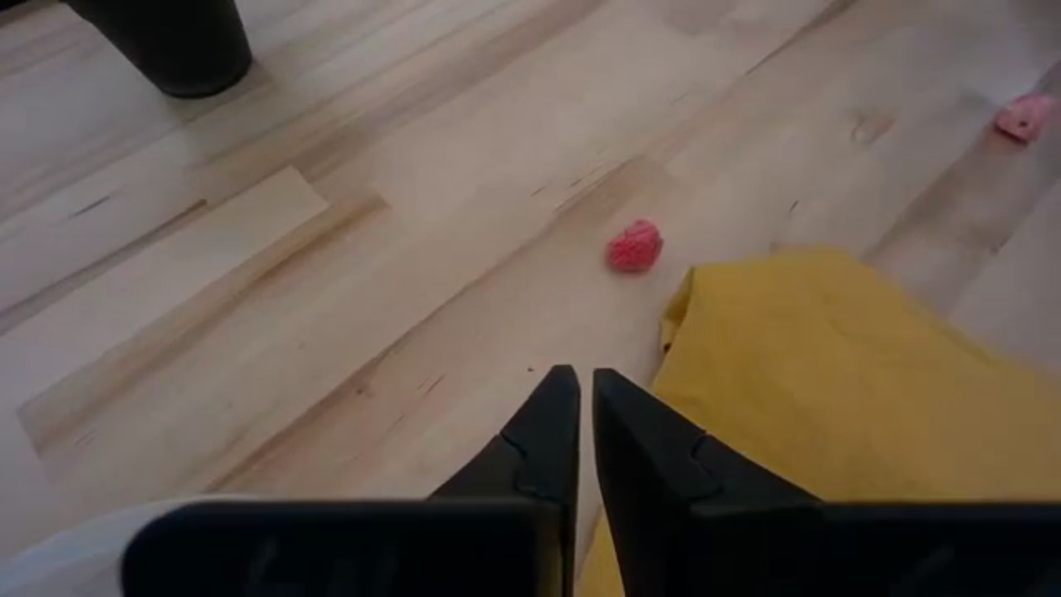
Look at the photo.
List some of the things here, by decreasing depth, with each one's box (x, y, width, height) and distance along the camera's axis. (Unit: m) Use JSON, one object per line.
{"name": "pink toy piece", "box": [995, 93, 61, 50], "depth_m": 0.348}
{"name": "black cup", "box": [66, 0, 186, 98], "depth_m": 0.315}
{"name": "pink toy piece", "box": [607, 219, 56, 53], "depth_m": 0.283}
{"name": "yellow cloth", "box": [580, 249, 481, 348], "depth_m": 0.230}

